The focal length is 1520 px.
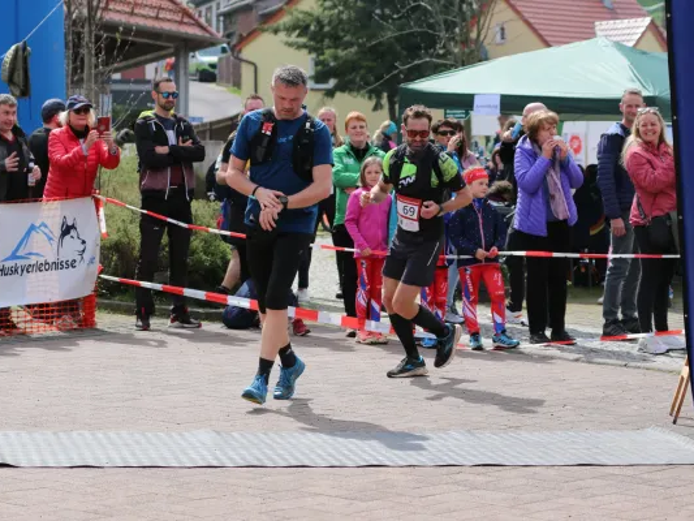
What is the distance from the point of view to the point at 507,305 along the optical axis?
1437cm

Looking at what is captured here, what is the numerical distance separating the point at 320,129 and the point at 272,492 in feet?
9.90

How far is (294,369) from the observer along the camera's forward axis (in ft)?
30.1

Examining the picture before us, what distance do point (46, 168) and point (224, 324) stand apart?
2094 millimetres

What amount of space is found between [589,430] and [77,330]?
5.88 meters

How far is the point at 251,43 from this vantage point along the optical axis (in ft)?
217

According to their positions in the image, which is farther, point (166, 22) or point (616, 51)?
point (166, 22)

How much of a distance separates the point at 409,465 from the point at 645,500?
1185mm

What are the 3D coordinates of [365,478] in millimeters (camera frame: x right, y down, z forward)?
(81, 972, 6774)

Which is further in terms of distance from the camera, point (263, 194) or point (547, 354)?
point (547, 354)

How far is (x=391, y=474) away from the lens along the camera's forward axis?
6.87m

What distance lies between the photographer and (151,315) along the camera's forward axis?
45.5 feet

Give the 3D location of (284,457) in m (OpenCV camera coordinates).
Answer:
(-0.30, 0.94, 7.22)

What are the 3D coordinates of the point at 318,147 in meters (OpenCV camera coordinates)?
(-0.17, -0.65, 8.83)

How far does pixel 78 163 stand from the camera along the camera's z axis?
12.7m

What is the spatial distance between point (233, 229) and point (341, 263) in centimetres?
102

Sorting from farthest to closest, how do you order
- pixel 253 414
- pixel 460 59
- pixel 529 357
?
pixel 460 59
pixel 529 357
pixel 253 414

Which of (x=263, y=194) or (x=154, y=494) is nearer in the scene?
(x=154, y=494)

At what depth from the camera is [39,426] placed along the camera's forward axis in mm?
8063

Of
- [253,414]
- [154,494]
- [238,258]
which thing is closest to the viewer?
[154,494]

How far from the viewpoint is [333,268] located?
65.6ft

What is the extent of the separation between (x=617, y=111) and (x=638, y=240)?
6.53 metres

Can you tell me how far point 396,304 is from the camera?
398 inches
